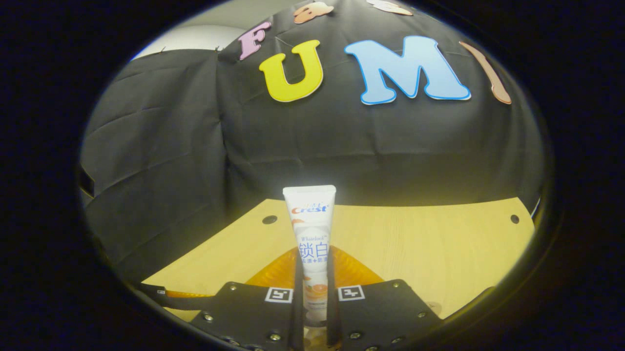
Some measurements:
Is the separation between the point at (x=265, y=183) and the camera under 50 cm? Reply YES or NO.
NO
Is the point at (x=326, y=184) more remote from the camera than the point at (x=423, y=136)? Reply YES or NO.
YES
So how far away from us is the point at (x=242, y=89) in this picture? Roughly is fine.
63 cm
